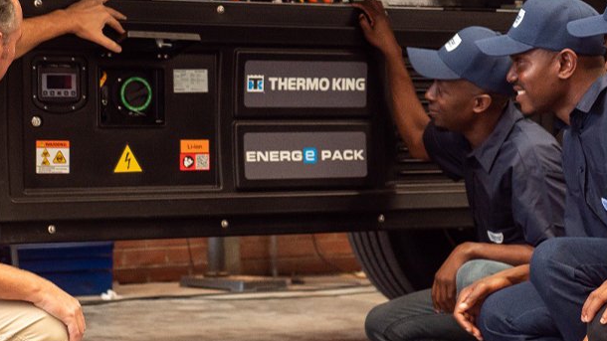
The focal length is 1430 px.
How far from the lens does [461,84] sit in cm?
418

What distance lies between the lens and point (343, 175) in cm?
432

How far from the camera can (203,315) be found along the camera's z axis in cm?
697

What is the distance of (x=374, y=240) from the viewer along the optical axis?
554 cm

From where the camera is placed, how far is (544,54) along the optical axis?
3.83 metres

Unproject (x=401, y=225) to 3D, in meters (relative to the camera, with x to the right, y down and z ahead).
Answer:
(0.30, 0.17, 4.41)

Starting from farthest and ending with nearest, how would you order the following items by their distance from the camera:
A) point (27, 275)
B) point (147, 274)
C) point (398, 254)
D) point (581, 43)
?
point (147, 274)
point (398, 254)
point (581, 43)
point (27, 275)

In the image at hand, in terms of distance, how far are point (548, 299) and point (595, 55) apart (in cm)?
81

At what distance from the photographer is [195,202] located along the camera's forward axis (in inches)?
163

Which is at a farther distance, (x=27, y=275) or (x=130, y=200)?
(x=130, y=200)

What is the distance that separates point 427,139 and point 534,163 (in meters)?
0.42

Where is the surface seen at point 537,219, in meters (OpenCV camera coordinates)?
(0.64, 0.13, 3.90)

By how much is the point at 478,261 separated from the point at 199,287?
4436 mm

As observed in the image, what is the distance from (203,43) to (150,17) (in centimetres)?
19

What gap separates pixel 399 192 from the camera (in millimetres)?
4407

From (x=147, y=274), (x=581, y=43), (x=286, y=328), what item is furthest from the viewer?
(x=147, y=274)

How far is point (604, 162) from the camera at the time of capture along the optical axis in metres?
3.51

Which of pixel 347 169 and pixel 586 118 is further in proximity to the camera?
pixel 347 169

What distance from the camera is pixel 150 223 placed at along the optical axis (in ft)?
13.5

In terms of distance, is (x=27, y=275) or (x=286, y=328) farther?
(x=286, y=328)

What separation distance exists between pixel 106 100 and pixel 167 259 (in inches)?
180

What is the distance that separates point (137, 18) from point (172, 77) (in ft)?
0.68

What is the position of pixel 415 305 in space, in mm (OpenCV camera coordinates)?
(340, 411, 4327)
